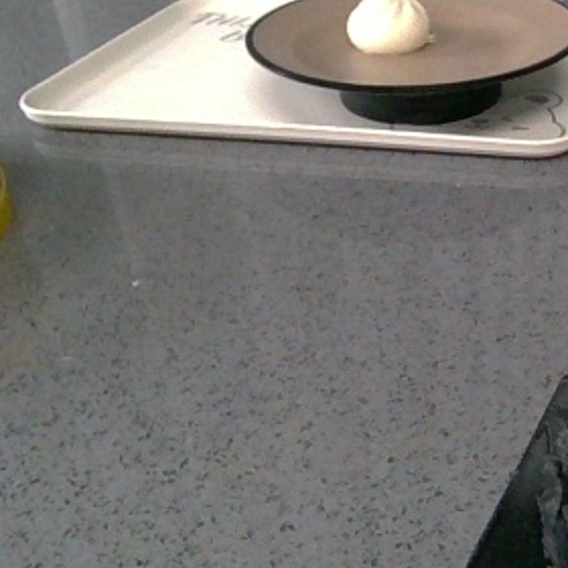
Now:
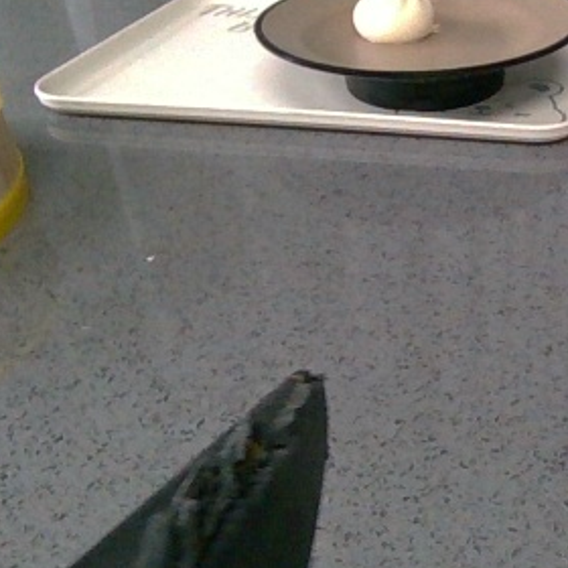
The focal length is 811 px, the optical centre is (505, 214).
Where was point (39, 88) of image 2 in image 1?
[25, 101]
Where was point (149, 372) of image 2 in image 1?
[131, 406]
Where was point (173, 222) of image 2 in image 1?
[160, 243]
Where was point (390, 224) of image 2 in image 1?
[384, 245]
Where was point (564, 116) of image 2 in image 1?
[564, 130]
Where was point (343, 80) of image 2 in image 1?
[336, 93]
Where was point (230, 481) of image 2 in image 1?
on the gripper
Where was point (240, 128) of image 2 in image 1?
[231, 143]
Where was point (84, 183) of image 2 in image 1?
[69, 202]
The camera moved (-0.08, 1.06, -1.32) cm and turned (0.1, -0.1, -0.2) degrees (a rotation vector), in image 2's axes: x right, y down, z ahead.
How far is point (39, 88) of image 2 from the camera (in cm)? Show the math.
Same point in image 1: (25, 101)
Lens distortion: too large to triangulate
Estimated depth ≈ 54.6 cm
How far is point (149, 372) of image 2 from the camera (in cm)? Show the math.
Same point in image 1: (131, 406)
Lens distortion: small
Corrected for the turn = (131, 406) rotated by (-0.1, 0.1, 0.2) degrees = (132, 406)
Shift in y = 406 - 372 = 34 px
Pixels from centre = 406 - 214 = 192 px
Depth = (focal length * move down - pixels from centre * move ahead) / shift = (811 * 1.06 - 192 * (-1.32)) / 34 = (859.66 - (-253.44)) / 34 = 1113.1 / 34 = 32.7 cm
